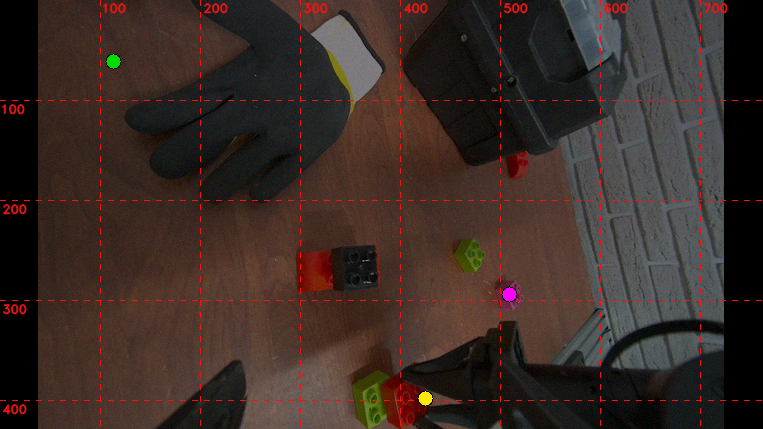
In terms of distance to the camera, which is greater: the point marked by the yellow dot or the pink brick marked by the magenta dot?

pink brick marked by the magenta dot

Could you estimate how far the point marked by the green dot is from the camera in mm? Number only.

170

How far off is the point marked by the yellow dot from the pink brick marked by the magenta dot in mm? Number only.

224

